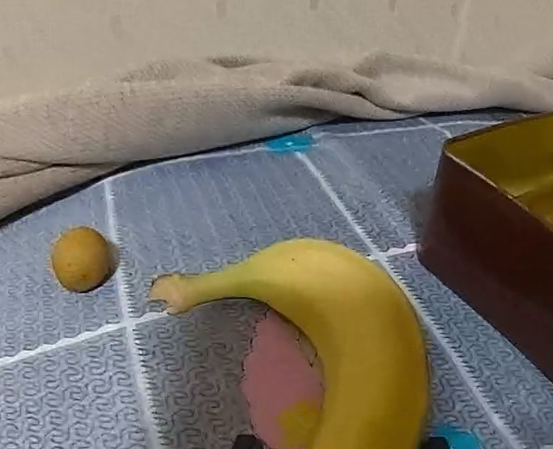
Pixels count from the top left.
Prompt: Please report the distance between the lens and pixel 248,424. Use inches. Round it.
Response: Maybe 5 in.

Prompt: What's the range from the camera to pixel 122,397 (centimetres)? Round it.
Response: Somewhere near 14 cm.

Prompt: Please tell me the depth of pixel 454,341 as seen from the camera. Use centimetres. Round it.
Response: It's about 15 cm away.

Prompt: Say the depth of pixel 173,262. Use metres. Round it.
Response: Somewhere near 0.19 m.

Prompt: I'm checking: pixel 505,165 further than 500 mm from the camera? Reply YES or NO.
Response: NO.

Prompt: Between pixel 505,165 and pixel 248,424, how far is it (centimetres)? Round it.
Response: 17 cm

